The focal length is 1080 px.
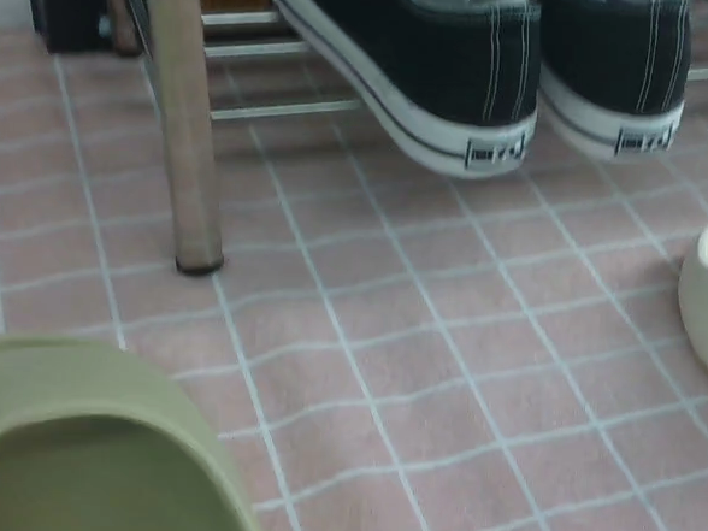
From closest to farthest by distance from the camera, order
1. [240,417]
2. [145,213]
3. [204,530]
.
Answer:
[204,530] < [240,417] < [145,213]

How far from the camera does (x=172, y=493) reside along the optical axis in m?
0.403

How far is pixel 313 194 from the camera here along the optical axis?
609mm

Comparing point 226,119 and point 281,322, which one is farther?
point 226,119

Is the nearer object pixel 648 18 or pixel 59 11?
pixel 648 18

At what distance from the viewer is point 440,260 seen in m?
0.569

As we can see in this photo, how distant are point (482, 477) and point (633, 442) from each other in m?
0.072

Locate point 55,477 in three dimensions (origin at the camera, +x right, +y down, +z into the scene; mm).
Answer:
(-106, 77, 419)

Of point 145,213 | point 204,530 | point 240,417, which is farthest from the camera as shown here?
point 145,213

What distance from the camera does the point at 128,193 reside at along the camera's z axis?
60.4cm

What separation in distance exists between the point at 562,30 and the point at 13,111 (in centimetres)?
32.6

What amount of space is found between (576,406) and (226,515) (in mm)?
179

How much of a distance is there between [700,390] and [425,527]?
0.510 feet

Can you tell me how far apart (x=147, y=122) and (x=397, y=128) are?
0.198 meters

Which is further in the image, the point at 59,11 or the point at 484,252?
the point at 59,11

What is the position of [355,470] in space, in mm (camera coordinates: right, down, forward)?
(1, 85, 457)

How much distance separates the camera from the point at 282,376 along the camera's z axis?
1.641ft

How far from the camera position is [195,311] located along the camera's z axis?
1.745 ft

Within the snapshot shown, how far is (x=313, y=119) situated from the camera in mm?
671

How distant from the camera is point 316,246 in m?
0.575

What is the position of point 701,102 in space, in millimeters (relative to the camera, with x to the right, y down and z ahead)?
(236, -111, 717)

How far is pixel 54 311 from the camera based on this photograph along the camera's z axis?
0.529 m

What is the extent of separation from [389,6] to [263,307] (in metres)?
0.155
